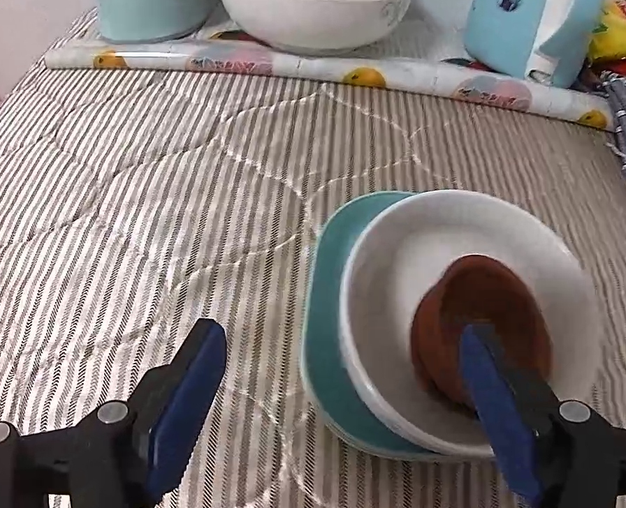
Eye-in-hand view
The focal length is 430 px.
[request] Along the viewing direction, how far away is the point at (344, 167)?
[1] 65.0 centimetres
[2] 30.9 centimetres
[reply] [2] 30.9 centimetres
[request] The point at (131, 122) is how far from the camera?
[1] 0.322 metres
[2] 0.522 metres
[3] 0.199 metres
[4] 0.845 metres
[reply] [1] 0.322 metres
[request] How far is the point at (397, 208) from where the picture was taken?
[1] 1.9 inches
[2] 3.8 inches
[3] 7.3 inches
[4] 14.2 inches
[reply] [3] 7.3 inches
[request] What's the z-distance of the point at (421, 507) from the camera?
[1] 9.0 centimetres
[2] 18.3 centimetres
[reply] [2] 18.3 centimetres
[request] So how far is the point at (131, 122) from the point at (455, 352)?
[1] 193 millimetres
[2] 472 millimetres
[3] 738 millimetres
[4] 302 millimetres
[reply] [4] 302 millimetres
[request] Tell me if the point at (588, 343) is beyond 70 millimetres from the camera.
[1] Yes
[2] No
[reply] [1] Yes
